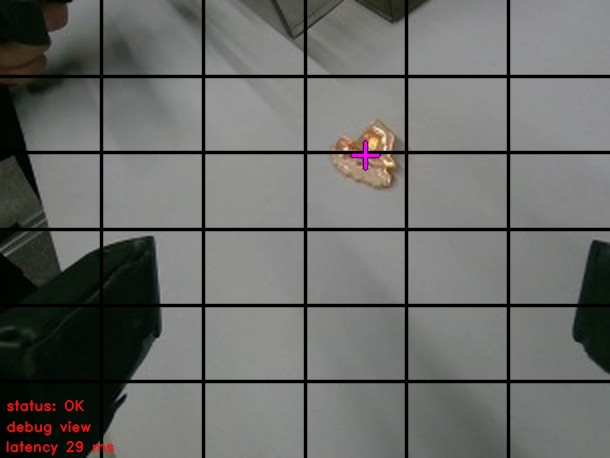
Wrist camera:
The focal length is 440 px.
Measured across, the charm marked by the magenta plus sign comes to 3.2 cm.
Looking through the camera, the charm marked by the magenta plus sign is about 21.5 cm away.
